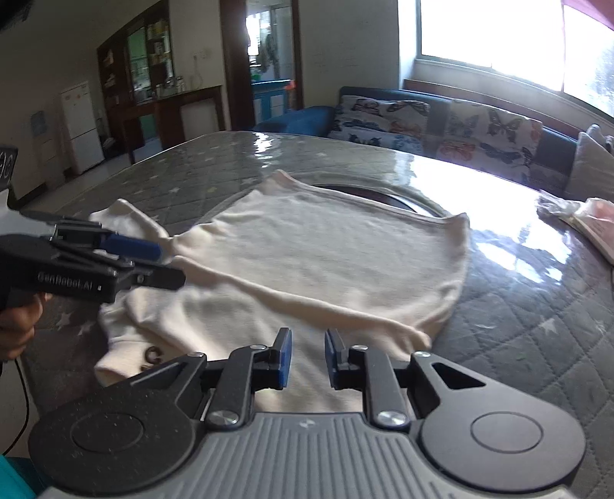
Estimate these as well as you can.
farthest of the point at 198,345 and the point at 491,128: point at 491,128
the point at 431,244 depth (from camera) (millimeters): 285
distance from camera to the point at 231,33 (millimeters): 1933
